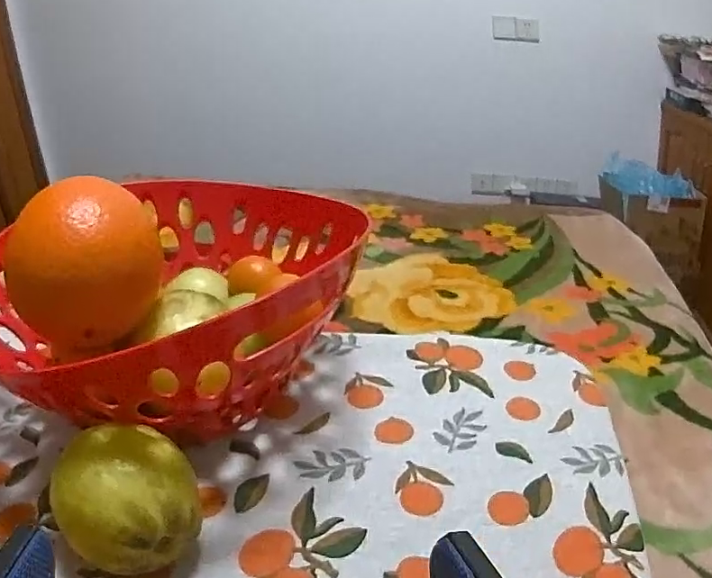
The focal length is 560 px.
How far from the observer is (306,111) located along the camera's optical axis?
2.07 metres

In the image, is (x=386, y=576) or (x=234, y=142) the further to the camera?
(x=234, y=142)

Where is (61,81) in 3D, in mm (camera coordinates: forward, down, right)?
(2034, -951, -1195)

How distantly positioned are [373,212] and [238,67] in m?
1.06

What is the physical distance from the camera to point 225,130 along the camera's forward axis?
212.9cm

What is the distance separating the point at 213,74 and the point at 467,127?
3.232 feet

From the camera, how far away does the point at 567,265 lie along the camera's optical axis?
1.09m

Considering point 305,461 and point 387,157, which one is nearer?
point 305,461

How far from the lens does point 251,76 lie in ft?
6.61

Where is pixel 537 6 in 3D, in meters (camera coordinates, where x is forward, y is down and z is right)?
(1.779, -1.044, 0.703)

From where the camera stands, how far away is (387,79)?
6.517ft

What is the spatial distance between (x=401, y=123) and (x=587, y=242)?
1.07m

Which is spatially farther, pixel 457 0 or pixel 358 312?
pixel 457 0

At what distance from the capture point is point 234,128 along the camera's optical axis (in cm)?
212.3

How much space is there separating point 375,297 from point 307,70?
4.376 feet

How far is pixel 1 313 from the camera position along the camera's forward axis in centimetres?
29.0

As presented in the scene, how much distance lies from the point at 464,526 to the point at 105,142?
2359 mm

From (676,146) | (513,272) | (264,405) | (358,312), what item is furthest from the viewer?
(676,146)

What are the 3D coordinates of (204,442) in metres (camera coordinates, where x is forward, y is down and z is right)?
(0.275, 0.080, -0.079)

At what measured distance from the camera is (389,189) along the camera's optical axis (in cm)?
220.2

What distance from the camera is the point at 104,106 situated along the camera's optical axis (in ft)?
6.86

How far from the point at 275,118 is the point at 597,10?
1.33 meters

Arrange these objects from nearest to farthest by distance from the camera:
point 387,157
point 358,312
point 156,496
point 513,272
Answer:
point 156,496
point 358,312
point 513,272
point 387,157
